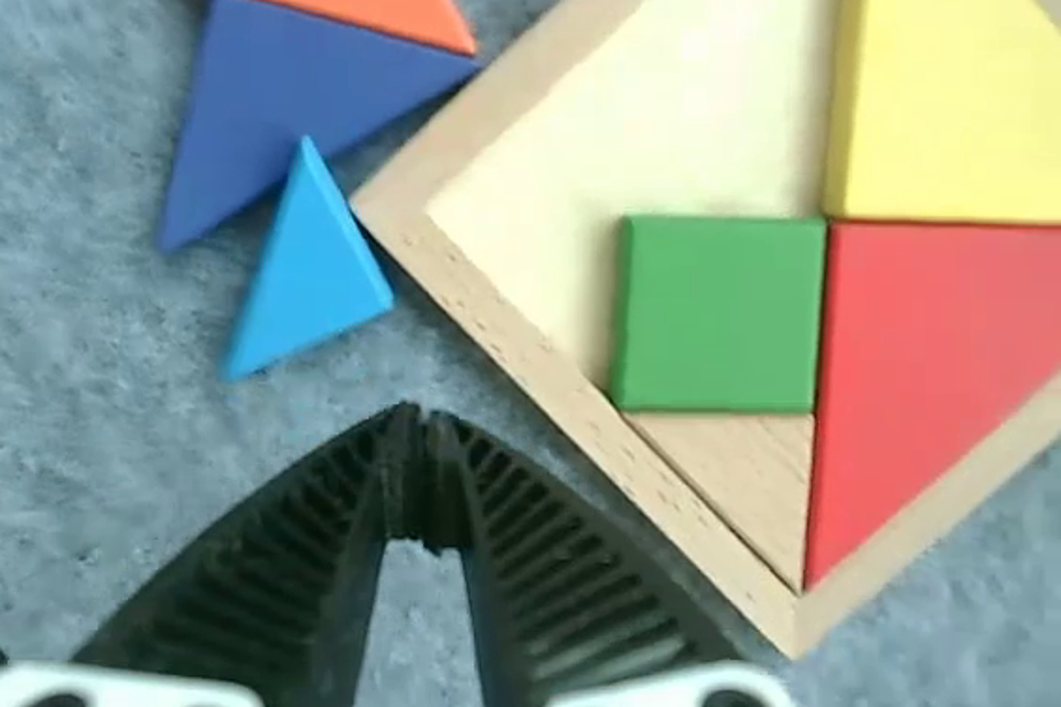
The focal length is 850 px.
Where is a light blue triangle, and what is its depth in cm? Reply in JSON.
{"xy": [305, 260], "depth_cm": 14.9}
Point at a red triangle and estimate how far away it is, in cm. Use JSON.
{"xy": [930, 384], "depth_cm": 15.2}
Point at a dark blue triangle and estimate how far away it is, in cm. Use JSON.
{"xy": [281, 100], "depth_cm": 14.7}
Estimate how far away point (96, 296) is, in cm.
15.7
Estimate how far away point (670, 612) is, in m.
0.086
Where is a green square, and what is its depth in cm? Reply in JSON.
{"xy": [721, 311], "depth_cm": 15.0}
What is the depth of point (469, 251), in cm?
15.3
